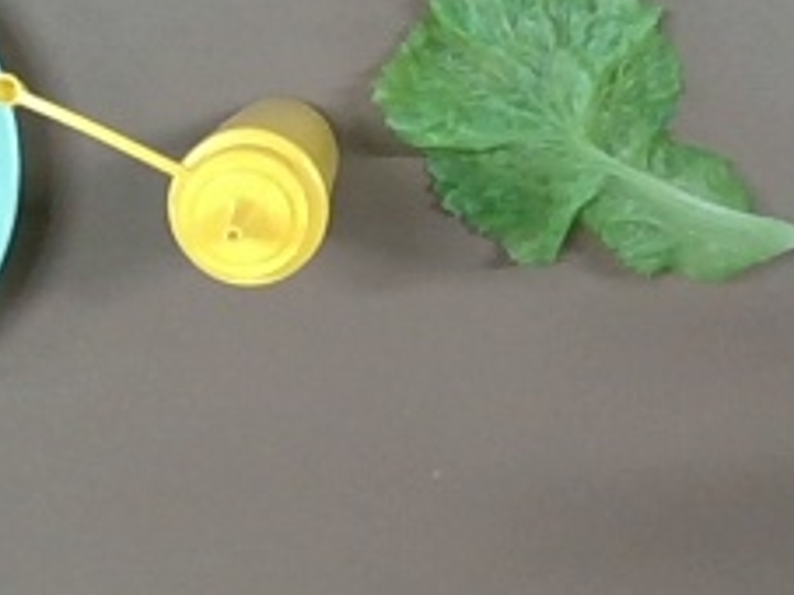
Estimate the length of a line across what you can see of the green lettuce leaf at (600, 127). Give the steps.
Physical span: about 10.3 cm
Endpoints: (463, 217), (680, 75)
Span in the image = sqrt((680 - 463)^2 + (217 - 75)^2) = 259 px
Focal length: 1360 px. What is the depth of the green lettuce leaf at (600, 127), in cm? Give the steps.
Depth = focal length * physical span / span in the image = 1360 * 10.3 / 259 = 54.1 cm
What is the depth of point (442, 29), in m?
0.52
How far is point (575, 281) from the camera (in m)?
0.56
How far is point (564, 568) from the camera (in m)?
0.59
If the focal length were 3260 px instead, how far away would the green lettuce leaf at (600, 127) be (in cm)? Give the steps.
Depth = focal length * physical span / span in the image = 3260 * 10.3 / 259 = 129.6 cm
